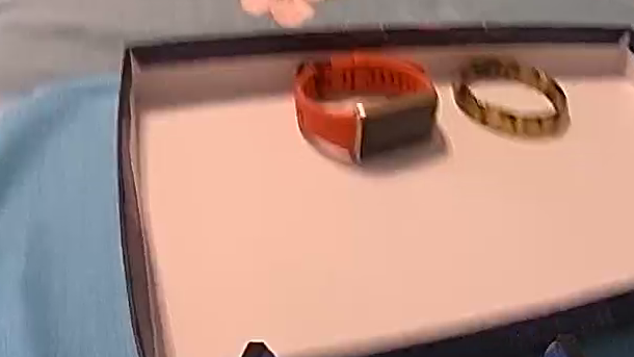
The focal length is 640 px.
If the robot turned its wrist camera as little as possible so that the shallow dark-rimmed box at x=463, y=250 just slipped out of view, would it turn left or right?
Left.
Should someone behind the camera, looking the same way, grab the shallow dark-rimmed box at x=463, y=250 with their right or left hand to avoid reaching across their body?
Right.
